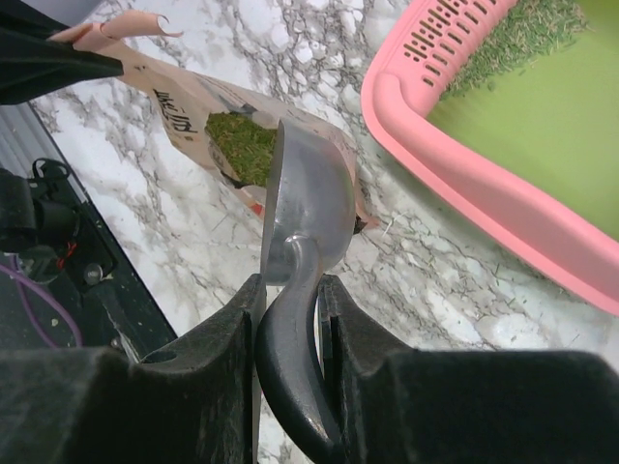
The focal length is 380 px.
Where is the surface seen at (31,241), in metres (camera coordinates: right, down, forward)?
(-0.349, 0.009, 0.469)

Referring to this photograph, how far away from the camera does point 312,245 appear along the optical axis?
0.514 feet

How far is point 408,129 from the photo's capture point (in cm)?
34.7

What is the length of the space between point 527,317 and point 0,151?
30.57 inches

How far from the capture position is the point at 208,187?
0.50 meters

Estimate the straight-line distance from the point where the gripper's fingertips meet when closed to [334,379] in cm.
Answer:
5.9

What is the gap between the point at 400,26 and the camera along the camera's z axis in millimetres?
374

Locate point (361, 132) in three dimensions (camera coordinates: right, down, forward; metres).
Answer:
(0.061, -0.122, 0.462)

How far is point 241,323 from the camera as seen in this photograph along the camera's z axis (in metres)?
0.09

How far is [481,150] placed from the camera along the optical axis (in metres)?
0.43

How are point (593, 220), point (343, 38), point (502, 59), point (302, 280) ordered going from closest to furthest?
point (302, 280)
point (593, 220)
point (502, 59)
point (343, 38)

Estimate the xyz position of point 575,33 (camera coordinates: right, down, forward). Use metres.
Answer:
(0.289, -0.219, 0.411)

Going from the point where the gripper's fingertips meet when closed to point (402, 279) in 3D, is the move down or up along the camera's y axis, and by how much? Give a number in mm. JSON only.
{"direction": "down", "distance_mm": 35}

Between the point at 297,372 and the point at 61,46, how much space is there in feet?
0.79

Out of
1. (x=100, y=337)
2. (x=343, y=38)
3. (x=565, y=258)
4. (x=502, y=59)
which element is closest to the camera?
(x=565, y=258)

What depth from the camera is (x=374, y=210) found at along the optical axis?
0.45 m

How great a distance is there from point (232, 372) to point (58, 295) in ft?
1.94

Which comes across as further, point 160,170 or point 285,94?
point 160,170

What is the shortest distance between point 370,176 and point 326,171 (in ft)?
0.96

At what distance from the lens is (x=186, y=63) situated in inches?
20.74

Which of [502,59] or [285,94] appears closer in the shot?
[502,59]

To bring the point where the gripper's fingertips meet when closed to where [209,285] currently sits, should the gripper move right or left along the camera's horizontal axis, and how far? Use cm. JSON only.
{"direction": "left", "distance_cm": 12.5}

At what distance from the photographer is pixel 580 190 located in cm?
39.9

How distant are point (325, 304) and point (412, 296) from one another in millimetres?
341

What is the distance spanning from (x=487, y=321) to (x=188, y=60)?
509 millimetres

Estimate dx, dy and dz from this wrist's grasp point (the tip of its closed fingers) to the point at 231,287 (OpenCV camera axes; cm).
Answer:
(-9.5, 5.0, 33.6)

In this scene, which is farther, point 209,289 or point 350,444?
point 209,289
